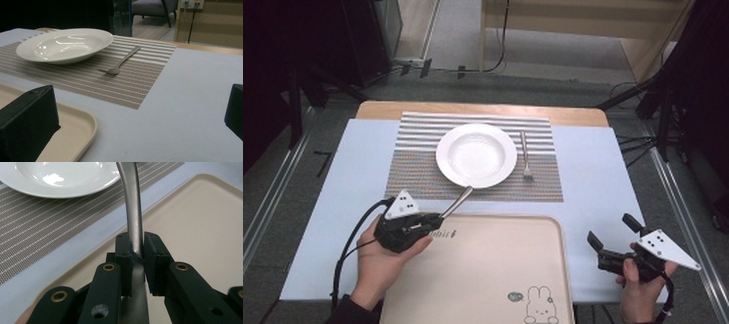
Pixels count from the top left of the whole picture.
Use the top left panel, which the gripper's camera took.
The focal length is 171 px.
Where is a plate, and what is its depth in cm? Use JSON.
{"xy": [65, 44], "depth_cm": 44.6}
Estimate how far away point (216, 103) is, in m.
0.248
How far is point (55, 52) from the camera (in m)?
0.414
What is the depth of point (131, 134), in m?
0.207
